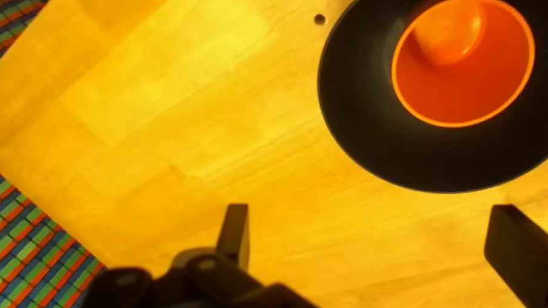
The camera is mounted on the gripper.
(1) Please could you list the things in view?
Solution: Orange cup, black dish, wooden surface, dark gripper fingers, multicoloured striped material
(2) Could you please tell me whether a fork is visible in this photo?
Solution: No, there isn't.
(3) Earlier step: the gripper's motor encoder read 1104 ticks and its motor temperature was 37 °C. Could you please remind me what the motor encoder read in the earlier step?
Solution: The motor encoder read 1104 ticks.
(4) Which is nearest the camera out of the point at [282, 271] and the cup near [463, 68]? Use a full sentence.
Solution: Between the point at [282, 271] and the cup near [463, 68], the lens is nearest to the cup near [463, 68].
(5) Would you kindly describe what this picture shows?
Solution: An orange cup sits in a round black dish on a yellowish wooden surface, with dark gripper fingers at the lower edge and a colourful striped pattern at the left.
(6) Work out how much farther the point at [130, 256] lies from the camera than the point at [115, 68] does. Round it. Use a full sentence.
Solution: Depth-wise, the point at [130, 256] exceeds the point at [115, 68] by 9 inches.
(7) In the actual world, the bowl near [444, 162] is how far from the cup near [463, 68]? Round it. Use a full sentence.
Solution: distance from the bowl near [444, 162] to the cup near [463, 68] is roughly 3 inches
